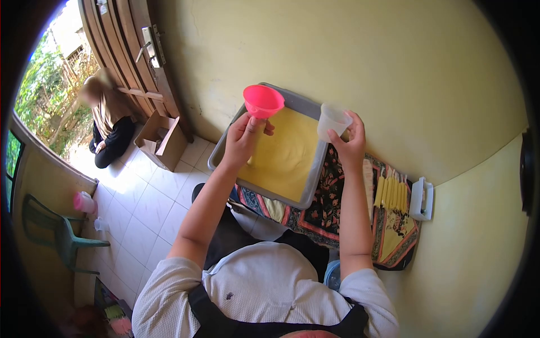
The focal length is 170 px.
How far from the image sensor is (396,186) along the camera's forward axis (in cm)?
66.2

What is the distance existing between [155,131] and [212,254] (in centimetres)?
100.2

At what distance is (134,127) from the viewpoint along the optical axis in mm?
1299

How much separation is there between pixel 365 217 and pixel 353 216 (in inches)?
1.41

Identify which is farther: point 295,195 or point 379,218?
point 379,218

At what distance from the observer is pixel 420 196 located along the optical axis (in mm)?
598

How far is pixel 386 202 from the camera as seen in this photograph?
62.5 cm

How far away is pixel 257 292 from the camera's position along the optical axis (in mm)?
266

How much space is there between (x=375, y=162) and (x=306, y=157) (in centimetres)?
37.9

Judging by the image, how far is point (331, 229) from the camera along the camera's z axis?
564 millimetres

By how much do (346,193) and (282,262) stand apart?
0.256 m

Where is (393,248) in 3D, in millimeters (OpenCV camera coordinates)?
(553, 349, 577)

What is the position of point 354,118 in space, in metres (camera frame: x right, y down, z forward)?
(0.214, -0.136, 0.395)

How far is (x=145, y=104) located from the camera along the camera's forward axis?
101.1 centimetres

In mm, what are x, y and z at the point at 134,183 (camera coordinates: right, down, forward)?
(-1168, 108, 1135)

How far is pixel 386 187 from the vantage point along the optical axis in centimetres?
64.5

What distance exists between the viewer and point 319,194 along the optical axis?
0.601 metres

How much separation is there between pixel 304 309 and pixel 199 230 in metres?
0.302

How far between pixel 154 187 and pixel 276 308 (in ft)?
4.309
